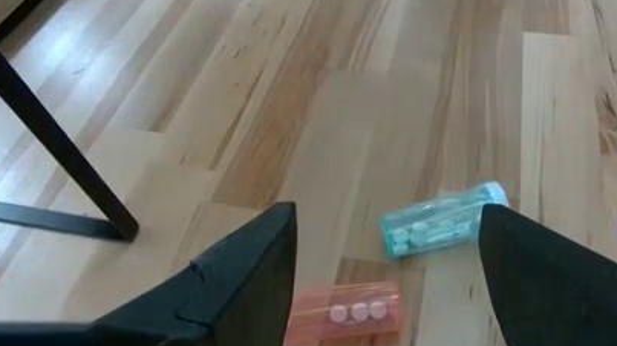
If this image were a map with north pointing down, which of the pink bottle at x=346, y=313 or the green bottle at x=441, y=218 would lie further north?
The pink bottle
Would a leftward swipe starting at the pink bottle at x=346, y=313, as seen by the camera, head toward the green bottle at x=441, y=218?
No
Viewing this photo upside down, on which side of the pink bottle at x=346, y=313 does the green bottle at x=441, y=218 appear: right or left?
Left
